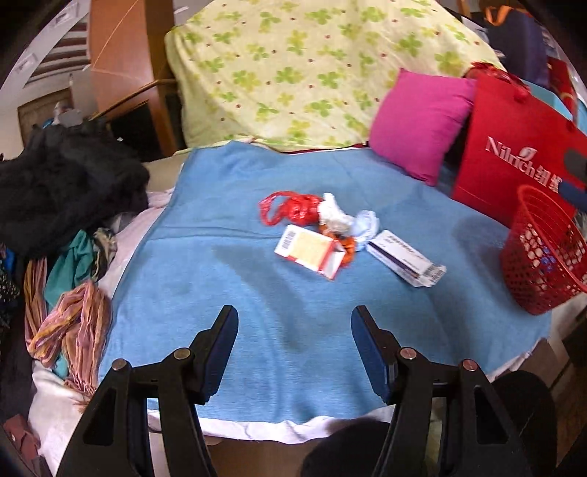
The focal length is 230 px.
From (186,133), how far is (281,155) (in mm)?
643

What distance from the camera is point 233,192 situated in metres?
0.564

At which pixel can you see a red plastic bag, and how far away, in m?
(290,209), 0.395 m

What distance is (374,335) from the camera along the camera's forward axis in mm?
82

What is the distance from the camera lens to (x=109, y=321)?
11.19 inches

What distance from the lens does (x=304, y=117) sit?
0.878 meters

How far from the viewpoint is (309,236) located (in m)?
0.285

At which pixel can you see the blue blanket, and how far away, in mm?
[257, 293], 306 mm

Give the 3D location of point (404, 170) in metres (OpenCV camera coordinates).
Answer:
(0.345, -0.238, 0.583)

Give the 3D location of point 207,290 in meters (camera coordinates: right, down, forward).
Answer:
(-0.127, 0.063, 0.319)

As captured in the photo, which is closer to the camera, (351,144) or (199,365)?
(199,365)

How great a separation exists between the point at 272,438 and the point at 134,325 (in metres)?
0.265

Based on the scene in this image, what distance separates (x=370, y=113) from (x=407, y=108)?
42.4 cm

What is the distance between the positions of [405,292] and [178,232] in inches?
17.78

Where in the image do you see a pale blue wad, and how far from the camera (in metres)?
(367, 224), 0.298 metres

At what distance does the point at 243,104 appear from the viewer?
0.826 m

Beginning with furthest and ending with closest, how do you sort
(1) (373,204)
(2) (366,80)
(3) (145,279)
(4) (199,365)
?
(2) (366,80) → (1) (373,204) → (3) (145,279) → (4) (199,365)

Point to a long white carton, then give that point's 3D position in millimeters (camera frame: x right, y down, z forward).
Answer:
(405, 257), at (161, 11, 284)

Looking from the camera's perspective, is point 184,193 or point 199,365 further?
point 184,193

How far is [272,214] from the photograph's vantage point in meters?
0.446

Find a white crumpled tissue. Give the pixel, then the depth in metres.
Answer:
(332, 214), 0.344 metres

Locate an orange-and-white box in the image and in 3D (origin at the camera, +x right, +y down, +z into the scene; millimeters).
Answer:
(310,251), at (24, 2, 271)

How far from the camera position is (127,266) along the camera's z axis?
0.387 metres
